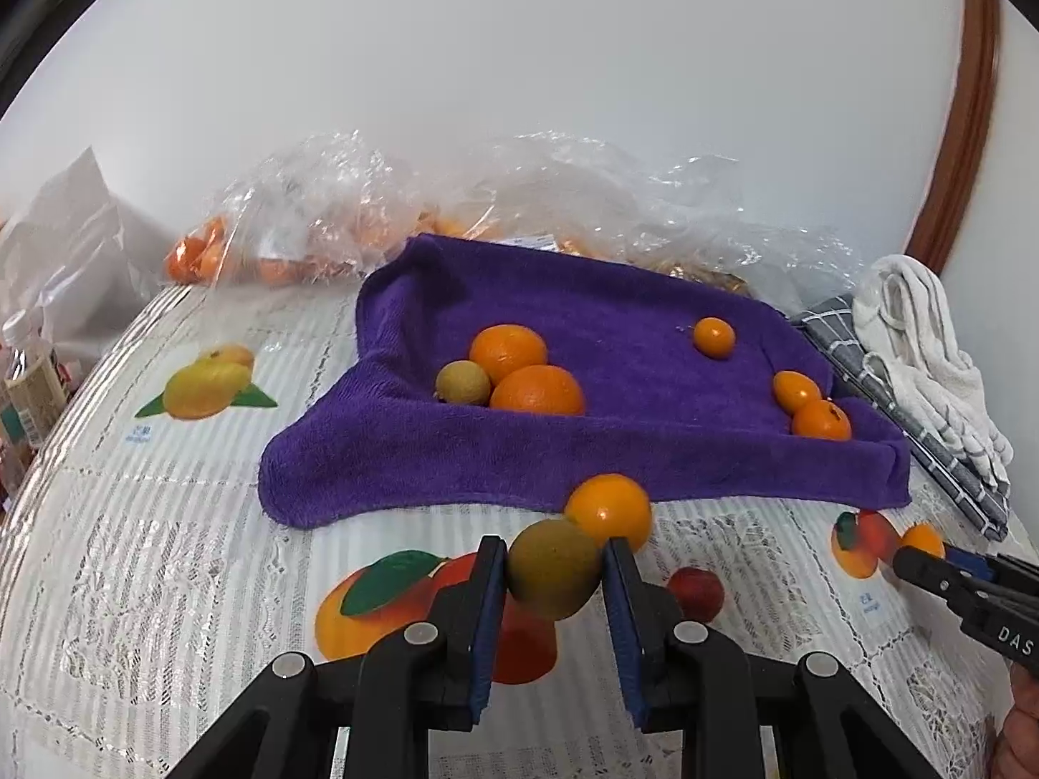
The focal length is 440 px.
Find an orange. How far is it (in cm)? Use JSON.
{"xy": [610, 512], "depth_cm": 15.7}
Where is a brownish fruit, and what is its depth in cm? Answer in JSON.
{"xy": [463, 383], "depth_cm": 20.0}
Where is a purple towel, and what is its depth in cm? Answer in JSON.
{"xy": [633, 442], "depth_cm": 17.9}
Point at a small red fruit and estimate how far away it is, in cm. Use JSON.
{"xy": [698, 591], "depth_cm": 14.8}
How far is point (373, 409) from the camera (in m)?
0.151
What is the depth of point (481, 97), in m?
0.321
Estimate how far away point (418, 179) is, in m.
0.319
